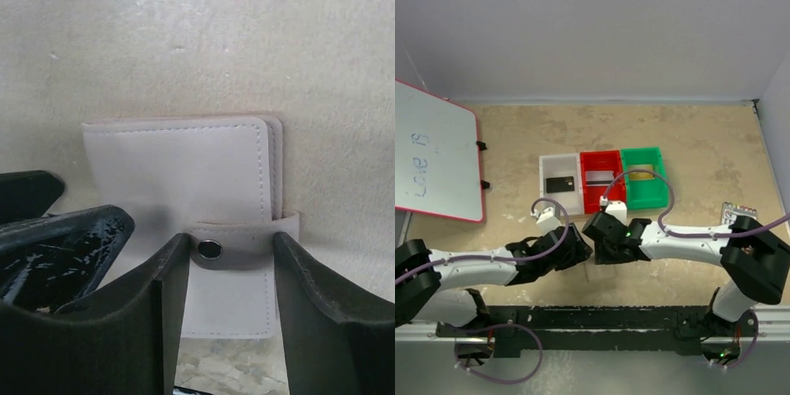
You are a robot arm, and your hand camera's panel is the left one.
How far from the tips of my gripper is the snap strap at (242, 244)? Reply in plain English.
Straight-line range from the fingertips to the snap strap at (242, 244): 0.8 cm.
